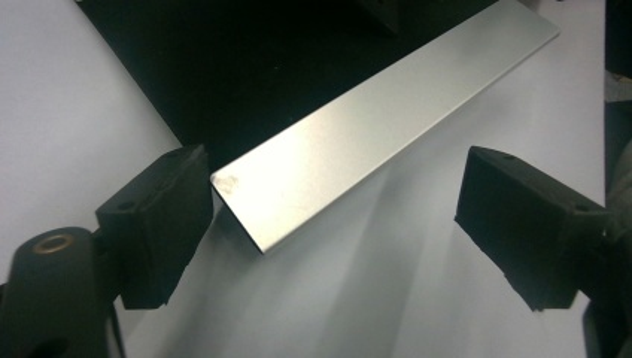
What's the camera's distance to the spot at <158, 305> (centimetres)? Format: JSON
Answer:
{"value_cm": 6.4}
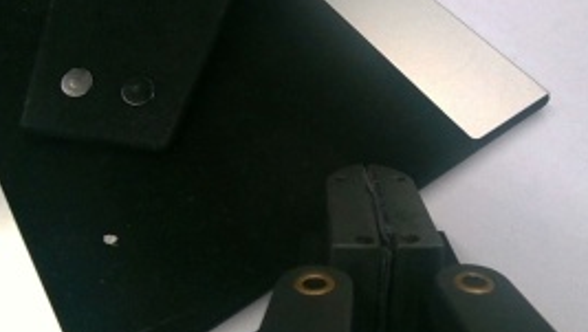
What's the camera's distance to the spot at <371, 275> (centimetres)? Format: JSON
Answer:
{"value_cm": 7.2}
